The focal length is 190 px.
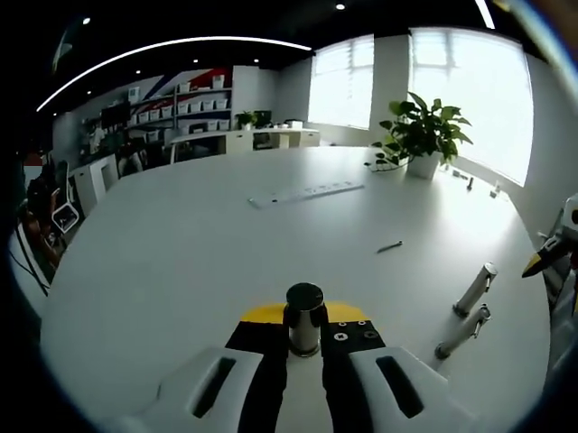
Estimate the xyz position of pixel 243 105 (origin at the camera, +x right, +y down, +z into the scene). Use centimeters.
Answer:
(-159.7, -319.9, 444.1)

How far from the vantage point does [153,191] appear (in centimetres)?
39.2

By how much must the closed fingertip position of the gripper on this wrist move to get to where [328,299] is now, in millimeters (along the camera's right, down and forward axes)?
(23, 20, 60)

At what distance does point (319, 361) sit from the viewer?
0.119 metres

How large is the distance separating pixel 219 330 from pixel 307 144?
3298 mm

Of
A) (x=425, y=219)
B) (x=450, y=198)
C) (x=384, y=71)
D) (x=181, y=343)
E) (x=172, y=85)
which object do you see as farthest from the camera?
(x=172, y=85)

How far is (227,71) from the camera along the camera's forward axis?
152.12 inches

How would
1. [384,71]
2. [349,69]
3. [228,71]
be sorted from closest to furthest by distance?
1. [384,71]
2. [349,69]
3. [228,71]

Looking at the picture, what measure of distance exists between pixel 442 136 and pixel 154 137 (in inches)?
223.42

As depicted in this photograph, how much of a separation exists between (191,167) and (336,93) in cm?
356.0

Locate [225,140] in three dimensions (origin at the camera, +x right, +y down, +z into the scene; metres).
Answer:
(-1.118, -1.185, 2.496)

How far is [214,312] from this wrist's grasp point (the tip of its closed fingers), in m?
0.094

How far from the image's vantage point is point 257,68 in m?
4.139

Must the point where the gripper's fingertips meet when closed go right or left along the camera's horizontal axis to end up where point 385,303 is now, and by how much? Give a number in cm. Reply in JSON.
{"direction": "right", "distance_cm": 8.3}

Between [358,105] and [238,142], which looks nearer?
[238,142]

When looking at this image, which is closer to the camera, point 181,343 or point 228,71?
point 181,343

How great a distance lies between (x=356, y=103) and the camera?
9.234 feet

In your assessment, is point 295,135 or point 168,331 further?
point 295,135

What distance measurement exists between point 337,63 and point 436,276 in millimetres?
4142

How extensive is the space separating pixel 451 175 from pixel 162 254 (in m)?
1.396

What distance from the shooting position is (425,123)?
0.573 m

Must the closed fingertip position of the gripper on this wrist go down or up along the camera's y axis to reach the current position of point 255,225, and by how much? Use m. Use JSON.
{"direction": "up", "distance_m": 0.051}

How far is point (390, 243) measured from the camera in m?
0.263

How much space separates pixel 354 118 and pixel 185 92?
14.057 feet

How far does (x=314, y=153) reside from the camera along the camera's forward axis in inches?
33.54

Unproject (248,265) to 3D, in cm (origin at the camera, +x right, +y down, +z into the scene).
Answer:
(-6.0, 5.2, 20.9)

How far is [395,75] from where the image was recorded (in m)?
1.908
